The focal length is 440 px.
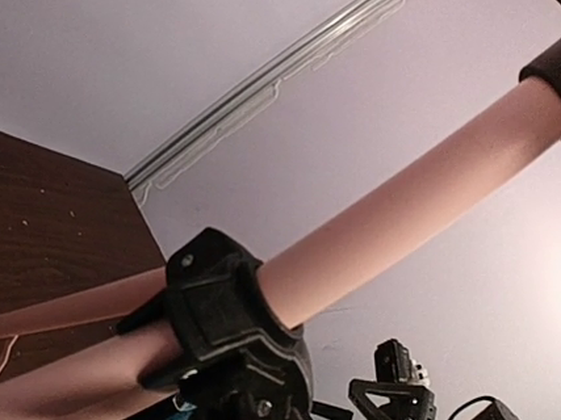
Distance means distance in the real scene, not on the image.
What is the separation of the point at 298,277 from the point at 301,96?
76.4 centimetres

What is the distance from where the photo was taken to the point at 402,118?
0.774m

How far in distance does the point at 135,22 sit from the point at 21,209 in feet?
0.974

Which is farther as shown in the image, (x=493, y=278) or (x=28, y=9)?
(x=493, y=278)

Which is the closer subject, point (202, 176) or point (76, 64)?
point (76, 64)

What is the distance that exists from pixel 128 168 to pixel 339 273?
81.2 cm

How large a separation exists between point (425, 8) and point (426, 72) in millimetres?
146

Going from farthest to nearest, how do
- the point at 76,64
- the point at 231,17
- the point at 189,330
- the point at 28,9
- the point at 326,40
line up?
the point at 326,40 → the point at 231,17 → the point at 76,64 → the point at 28,9 → the point at 189,330

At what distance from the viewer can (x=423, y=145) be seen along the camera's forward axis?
2.481 feet

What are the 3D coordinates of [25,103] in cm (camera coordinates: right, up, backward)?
(-35.7, 15.1, -53.8)

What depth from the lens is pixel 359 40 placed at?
32.23 inches

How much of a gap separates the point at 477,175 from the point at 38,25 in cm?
53.6

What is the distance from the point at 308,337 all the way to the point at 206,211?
1.009 feet

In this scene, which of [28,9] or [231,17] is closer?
[28,9]

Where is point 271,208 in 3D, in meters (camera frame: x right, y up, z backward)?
(-0.017, 0.004, -0.816)

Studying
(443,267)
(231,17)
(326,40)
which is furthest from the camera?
(326,40)

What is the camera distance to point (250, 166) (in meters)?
0.839

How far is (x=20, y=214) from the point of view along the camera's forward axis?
1.592 feet

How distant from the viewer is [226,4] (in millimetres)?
630

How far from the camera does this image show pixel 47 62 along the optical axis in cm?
50.9

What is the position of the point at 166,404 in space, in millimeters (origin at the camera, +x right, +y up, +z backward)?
(-120, -211, -434)

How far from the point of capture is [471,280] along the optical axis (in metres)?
0.699

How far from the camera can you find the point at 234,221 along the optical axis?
83.0 centimetres
